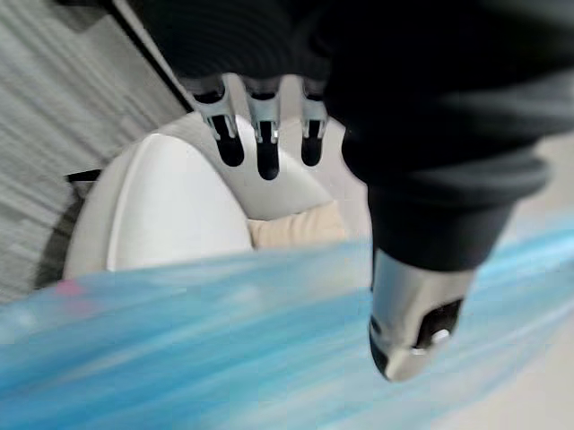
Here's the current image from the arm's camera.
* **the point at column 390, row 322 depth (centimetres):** 7.5
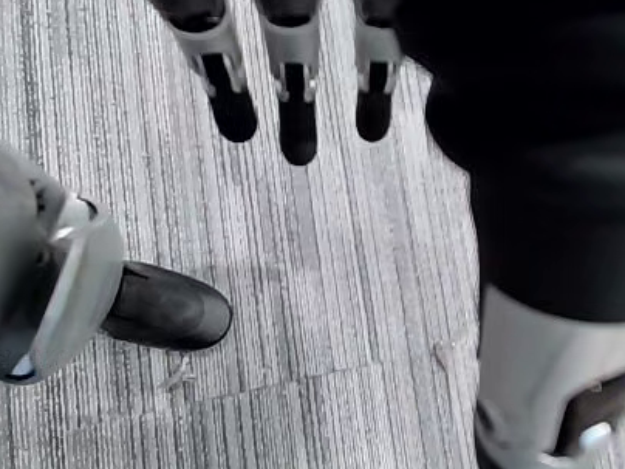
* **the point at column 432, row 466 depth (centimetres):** 49.6
